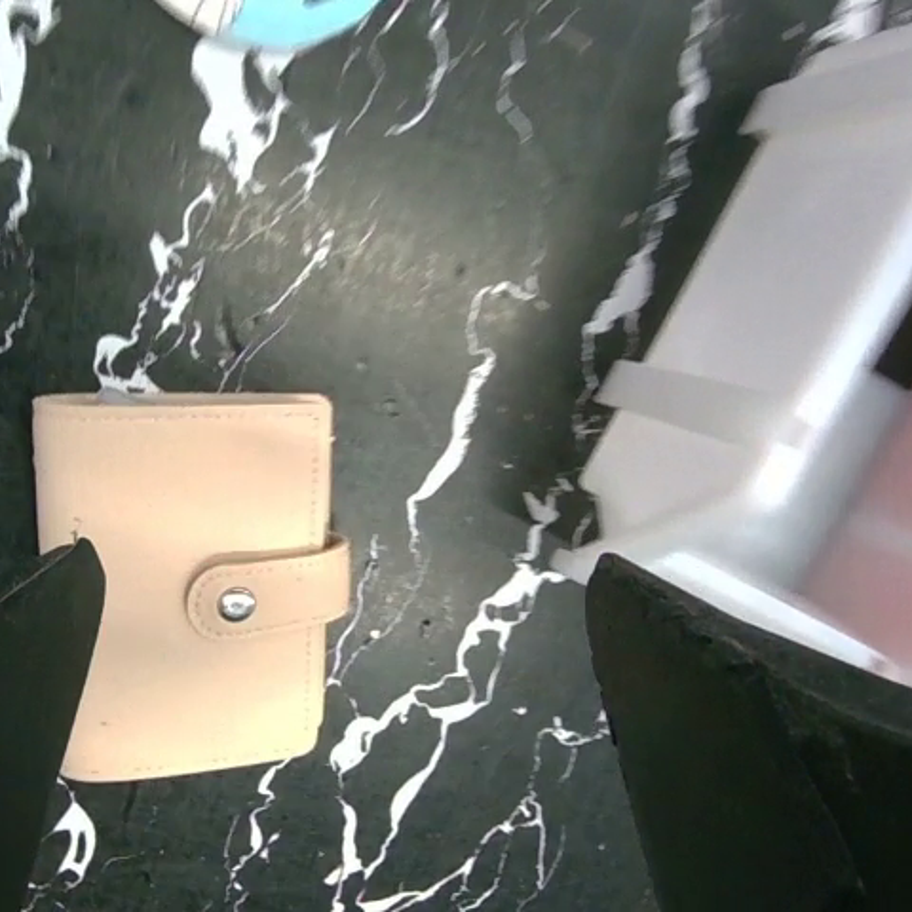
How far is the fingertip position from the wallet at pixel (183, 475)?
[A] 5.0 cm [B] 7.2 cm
B

